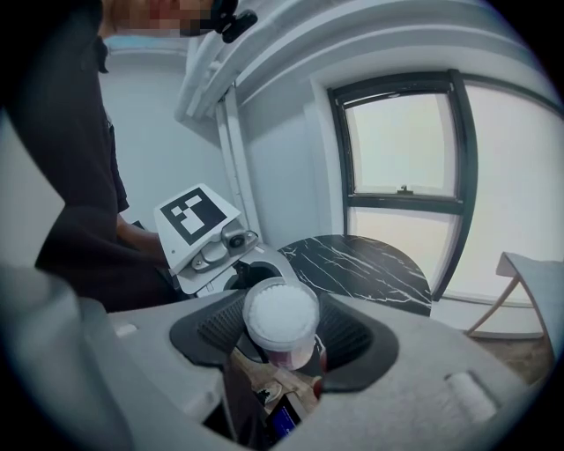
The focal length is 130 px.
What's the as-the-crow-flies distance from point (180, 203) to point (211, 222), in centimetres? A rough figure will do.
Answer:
The distance from point (180, 203) to point (211, 222) is 4 centimetres.
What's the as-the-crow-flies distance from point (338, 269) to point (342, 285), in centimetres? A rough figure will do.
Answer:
The distance from point (338, 269) to point (342, 285) is 10 centimetres.
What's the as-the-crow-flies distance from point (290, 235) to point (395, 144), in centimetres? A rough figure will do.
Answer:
The distance from point (290, 235) to point (395, 144) is 108 centimetres.
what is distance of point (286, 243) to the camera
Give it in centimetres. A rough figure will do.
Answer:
The camera is separated from point (286, 243) by 124 centimetres.
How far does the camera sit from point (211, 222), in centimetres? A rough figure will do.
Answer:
The distance between the lens and point (211, 222) is 13 centimetres.
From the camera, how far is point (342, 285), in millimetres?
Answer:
Relative to the camera, point (342, 285) sits at a depth of 478 millimetres.
